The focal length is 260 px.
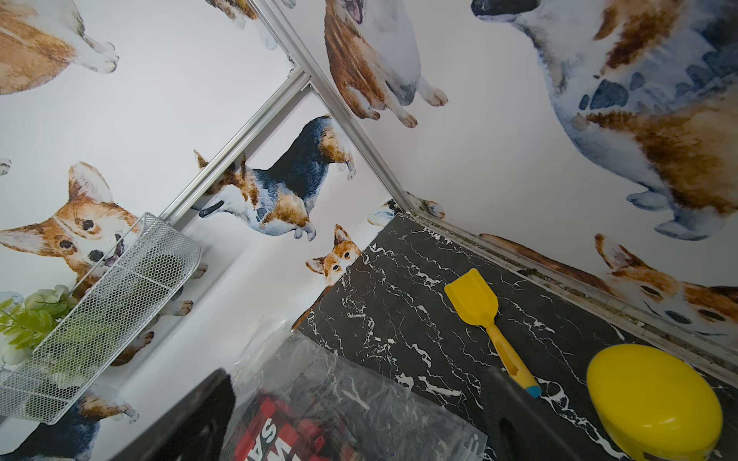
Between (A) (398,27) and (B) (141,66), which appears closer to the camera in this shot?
(A) (398,27)

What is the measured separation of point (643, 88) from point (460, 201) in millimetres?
351

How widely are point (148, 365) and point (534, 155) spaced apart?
0.90 metres

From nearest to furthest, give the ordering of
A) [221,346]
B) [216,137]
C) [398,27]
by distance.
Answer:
[398,27], [216,137], [221,346]

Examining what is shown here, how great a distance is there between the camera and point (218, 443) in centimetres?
8.5

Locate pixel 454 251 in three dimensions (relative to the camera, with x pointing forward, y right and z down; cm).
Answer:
(54.7, 20.4, 3.4)

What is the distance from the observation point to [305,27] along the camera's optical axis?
0.48 m

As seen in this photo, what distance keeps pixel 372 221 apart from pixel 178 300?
0.53 meters

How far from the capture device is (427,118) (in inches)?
15.86

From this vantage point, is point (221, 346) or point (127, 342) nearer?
point (127, 342)

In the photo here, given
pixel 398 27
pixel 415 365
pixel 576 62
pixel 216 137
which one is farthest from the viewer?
pixel 216 137

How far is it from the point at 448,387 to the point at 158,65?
73.7 cm

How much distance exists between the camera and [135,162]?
1.699 ft

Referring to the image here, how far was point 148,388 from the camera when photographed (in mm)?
660

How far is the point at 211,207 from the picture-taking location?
0.60 m

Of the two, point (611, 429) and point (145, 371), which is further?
point (145, 371)

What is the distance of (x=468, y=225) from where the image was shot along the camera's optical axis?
0.58 meters

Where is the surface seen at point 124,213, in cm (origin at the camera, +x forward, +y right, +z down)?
(53.7, -48.7, -4.1)

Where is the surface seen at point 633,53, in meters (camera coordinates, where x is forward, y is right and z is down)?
(0.172, 0.184, -0.112)

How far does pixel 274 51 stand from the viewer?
21.47 inches

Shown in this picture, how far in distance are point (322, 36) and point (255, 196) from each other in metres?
0.35

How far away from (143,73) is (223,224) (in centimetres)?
30.4

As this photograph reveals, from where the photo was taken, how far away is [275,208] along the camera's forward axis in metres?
0.65
